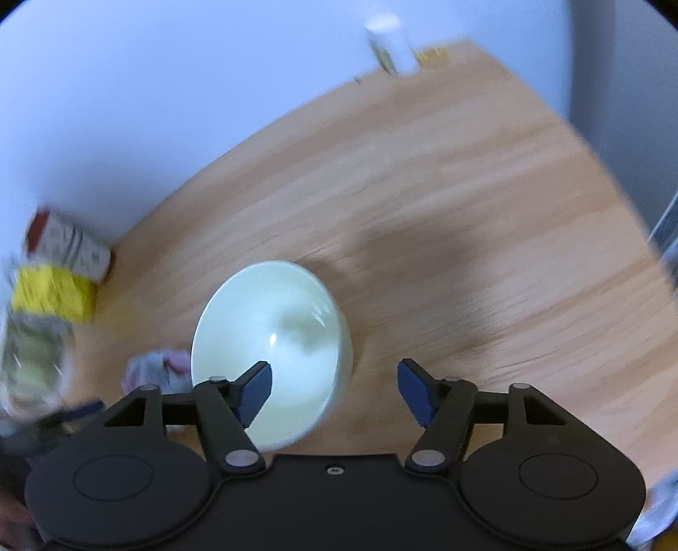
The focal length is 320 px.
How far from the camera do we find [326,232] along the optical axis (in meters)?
0.25

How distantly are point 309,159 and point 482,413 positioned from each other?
275 millimetres

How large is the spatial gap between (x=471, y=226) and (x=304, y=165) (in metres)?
0.17

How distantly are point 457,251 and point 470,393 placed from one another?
0.434 feet

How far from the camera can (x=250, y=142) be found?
34.4cm

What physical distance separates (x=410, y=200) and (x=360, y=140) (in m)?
0.09

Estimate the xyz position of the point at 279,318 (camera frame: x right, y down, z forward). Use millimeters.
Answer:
(-35, 13, 179)

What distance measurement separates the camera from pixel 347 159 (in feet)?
0.86

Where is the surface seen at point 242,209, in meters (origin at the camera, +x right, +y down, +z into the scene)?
(-0.102, -0.090, 0.309)

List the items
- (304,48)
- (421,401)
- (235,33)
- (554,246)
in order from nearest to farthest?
(421,401)
(554,246)
(235,33)
(304,48)

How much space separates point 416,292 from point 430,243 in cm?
3.6

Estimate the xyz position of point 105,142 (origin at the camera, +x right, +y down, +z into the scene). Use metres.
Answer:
(-0.321, -0.209, 0.301)

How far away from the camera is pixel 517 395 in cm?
7.9

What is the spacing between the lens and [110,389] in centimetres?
34.8

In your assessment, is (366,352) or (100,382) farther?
(100,382)

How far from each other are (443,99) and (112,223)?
0.54m

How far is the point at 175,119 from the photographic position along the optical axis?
0.32 metres

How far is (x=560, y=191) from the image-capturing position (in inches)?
6.72

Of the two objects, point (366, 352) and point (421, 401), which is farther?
point (366, 352)

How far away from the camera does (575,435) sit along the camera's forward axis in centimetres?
5.3

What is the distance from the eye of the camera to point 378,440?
18.4cm

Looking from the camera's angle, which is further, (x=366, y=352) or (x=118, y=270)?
(x=118, y=270)

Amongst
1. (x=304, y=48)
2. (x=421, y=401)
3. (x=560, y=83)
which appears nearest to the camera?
(x=421, y=401)
